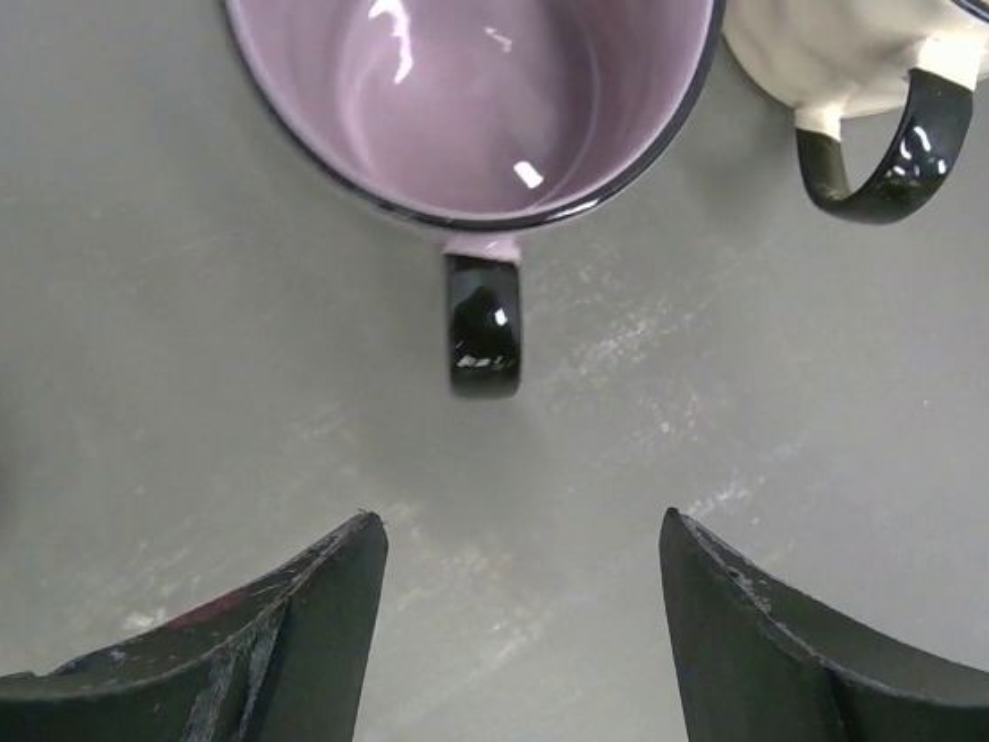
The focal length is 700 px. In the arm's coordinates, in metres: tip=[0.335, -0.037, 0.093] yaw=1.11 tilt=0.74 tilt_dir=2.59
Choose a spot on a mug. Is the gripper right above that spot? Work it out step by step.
Mug: at (839, 61)
Where the gripper would land: (505, 464)
Offset right in the picture ~ 0.079 m
Offset up in the picture ~ 0.107 m
Picture right, in the arm's axes = (cos(yaw), sin(yaw)) = (cos(1.11), sin(1.11)) = (0.445, 0.896)
Picture up, in the arm's axes = (-sin(yaw), cos(yaw)) = (-0.896, 0.445)
Move = offset right * picture right + offset up * picture up = 0.079 * (0.445, 0.896) + 0.107 * (-0.896, 0.445) = (-0.061, 0.118) m
New position = tip + move = (0.335, -0.037) + (-0.061, 0.118) = (0.274, 0.081) m
Distance to move = sqrt((-0.061)**2 + 0.118**2) = 0.133 m
Lined up (within 0.02 m)? 0.133 >= 0.02, so no
